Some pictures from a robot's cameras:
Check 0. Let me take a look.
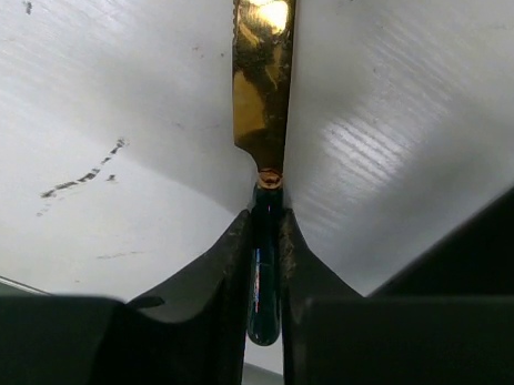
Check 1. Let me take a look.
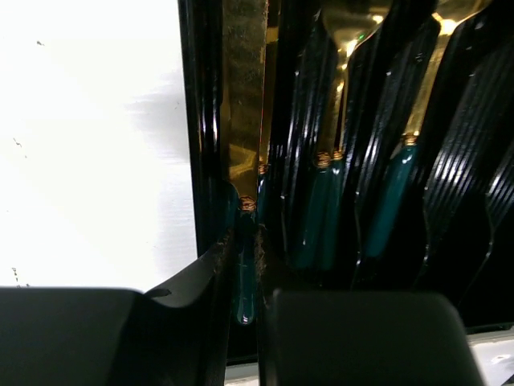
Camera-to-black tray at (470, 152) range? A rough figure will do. It's roughly 182 mm from the lens.
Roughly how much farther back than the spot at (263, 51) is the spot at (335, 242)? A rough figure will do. The spot at (335, 242) sits 73 mm further back.
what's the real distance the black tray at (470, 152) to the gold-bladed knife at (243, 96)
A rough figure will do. It's about 142 mm.
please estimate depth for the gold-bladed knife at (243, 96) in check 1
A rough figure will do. Looks like 125 mm.
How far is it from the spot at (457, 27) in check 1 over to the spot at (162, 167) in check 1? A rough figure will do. My estimate is 154 mm.
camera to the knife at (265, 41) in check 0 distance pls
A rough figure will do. About 109 mm.
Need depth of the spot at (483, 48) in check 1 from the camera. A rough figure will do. About 148 mm from the camera.
